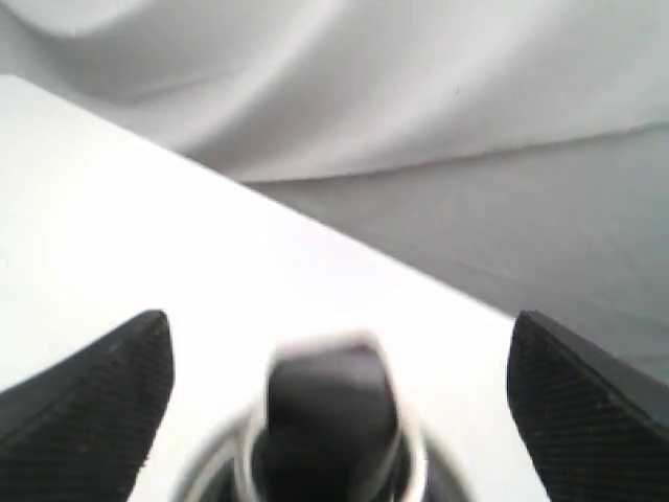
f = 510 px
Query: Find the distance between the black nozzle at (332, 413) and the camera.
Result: 0.101 meters
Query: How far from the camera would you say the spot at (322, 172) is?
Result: 0.868 meters
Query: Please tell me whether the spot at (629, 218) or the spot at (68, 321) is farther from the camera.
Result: the spot at (629, 218)
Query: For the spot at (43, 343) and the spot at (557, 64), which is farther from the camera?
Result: the spot at (557, 64)
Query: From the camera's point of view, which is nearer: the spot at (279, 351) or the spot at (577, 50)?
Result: the spot at (279, 351)
